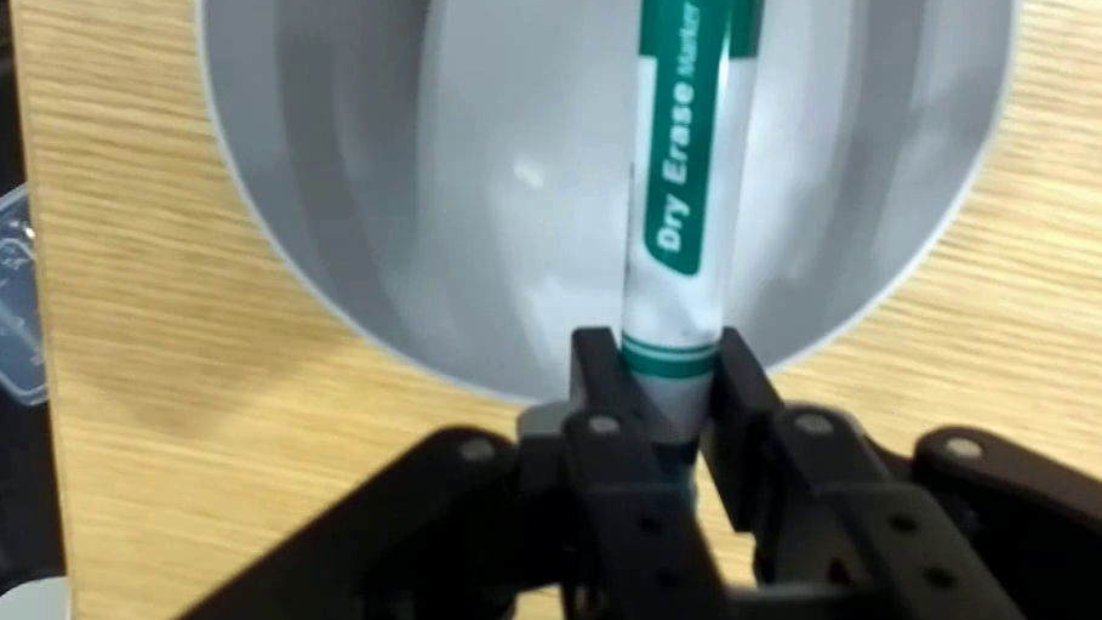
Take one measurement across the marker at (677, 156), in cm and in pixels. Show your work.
Real span: about 1.6 cm
Endpoints: (634, 151), (742, 165)
Apparent span = sqrt((742 - 634)^2 + (165 - 151)^2) = 109 px
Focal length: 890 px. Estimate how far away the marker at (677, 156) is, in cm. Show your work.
Depth = focal length * real span / apparent span = 890 * 1.6 / 109 = 13.1 cm
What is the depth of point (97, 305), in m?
0.306
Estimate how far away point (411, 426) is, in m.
0.317
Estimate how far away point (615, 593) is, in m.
0.087
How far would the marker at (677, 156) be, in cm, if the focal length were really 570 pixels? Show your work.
Depth = focal length * real span / apparent span = 570 * 1.6 / 109 = 8.4 cm
